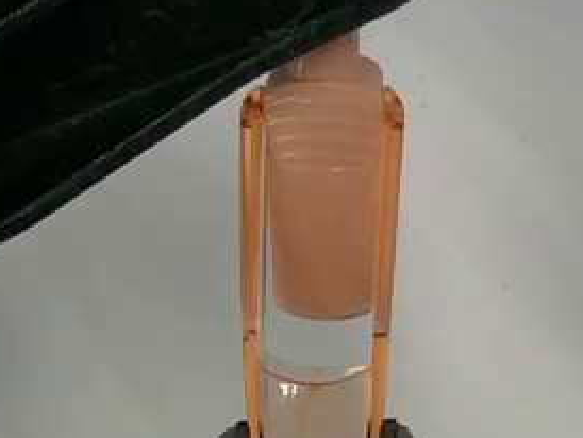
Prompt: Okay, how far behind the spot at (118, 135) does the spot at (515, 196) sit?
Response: 6.1 in

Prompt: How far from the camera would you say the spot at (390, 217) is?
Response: 5.5 in

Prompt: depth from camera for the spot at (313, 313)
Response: 5.4 in

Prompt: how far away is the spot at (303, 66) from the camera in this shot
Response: 5.2 in

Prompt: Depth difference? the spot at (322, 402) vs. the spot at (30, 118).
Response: 0.9 in

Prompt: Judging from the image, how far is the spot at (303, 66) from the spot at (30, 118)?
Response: 1.6 in

